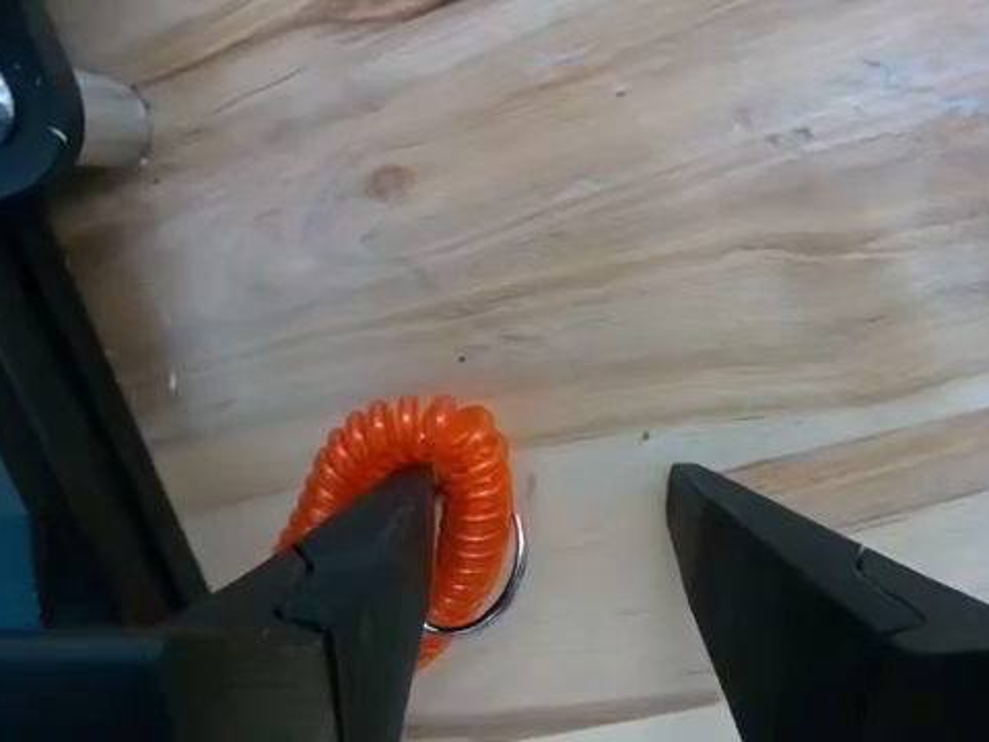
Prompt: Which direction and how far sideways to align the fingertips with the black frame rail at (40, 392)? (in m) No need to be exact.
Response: Approximately 0.07 m to the left.

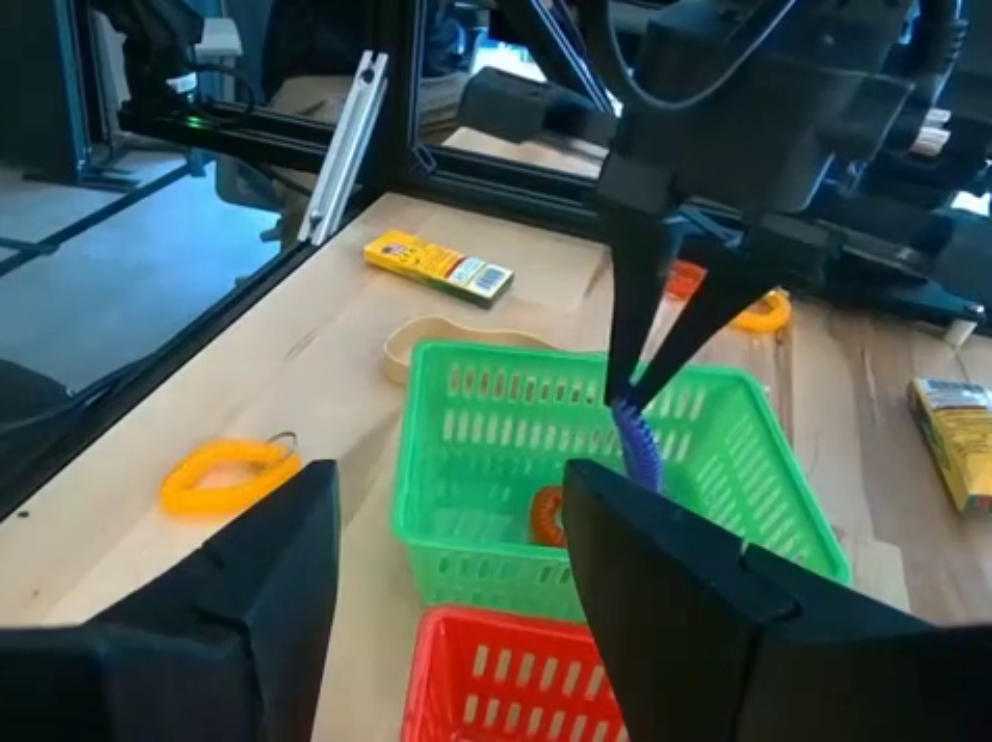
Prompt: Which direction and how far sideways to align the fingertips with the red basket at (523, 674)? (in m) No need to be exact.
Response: Approximately 0.03 m to the right.

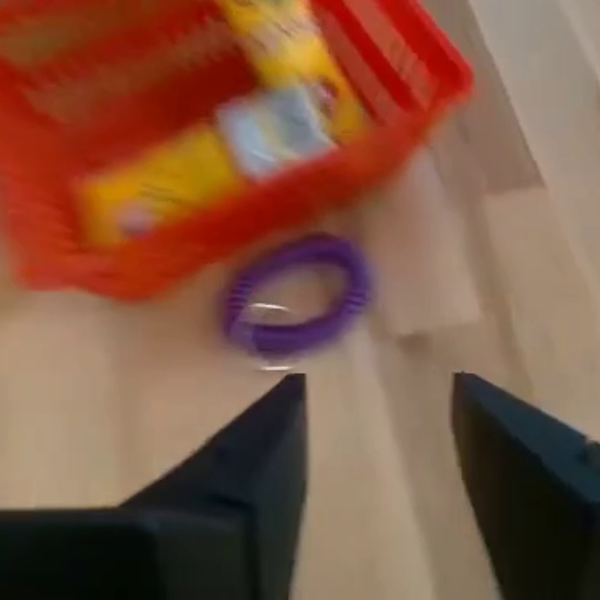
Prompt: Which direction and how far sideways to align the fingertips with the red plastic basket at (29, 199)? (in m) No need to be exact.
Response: Approximately 0.11 m to the left.

